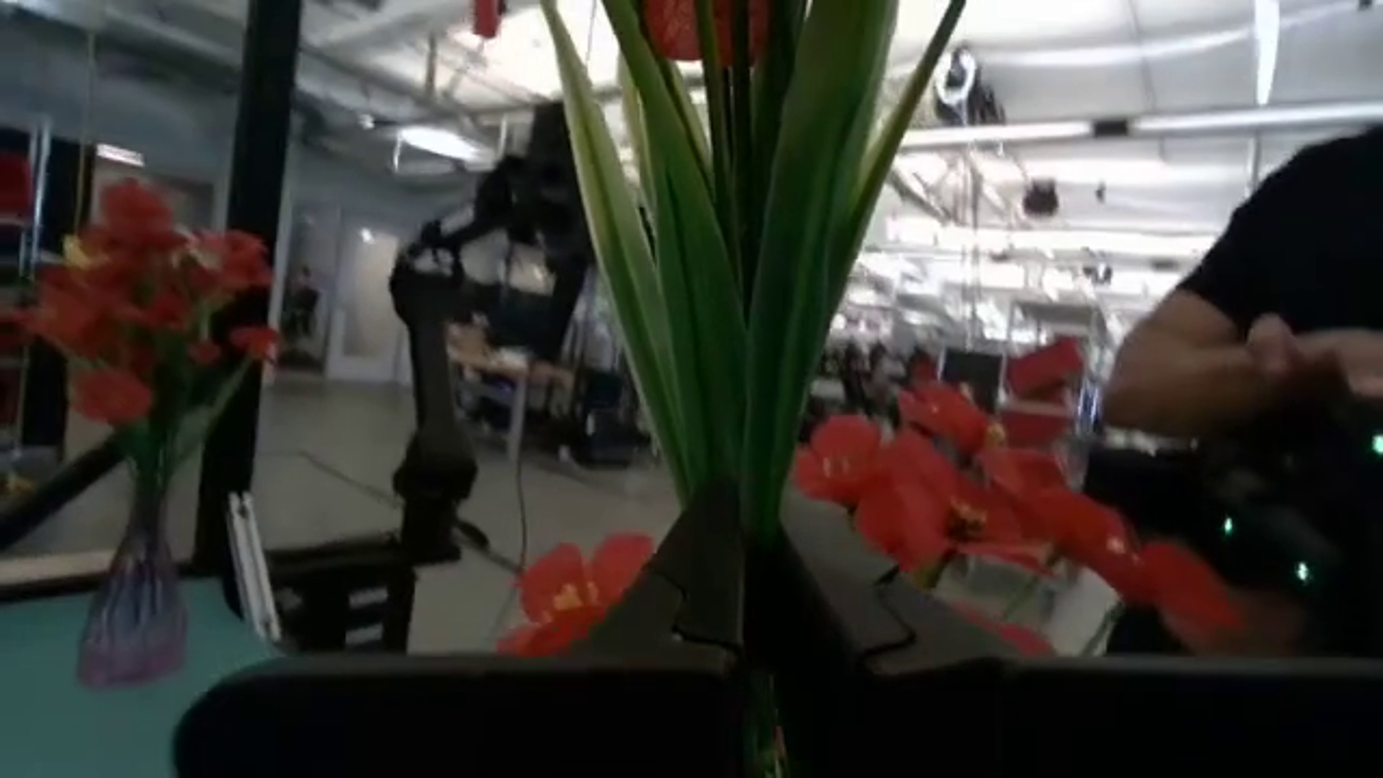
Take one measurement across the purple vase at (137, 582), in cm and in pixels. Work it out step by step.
Actual size ≈ 15.2 cm
Edge pixels: (129, 682), (145, 486)
Apparent size = √((145 - 129)² + (682 - 486)²) = 197 px
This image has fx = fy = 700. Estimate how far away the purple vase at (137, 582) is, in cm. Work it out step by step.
Distance from the camera = focal length × actual size / apparent size = 700 × 15.2 / 197 = 54.0 cm
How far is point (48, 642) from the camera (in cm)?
56.1
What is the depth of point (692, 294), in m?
0.11
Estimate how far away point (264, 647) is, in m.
0.62
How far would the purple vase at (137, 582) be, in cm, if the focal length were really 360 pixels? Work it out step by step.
Distance from the camera = focal length × actual size / apparent size = 360 × 15.2 / 197 = 27.8 cm
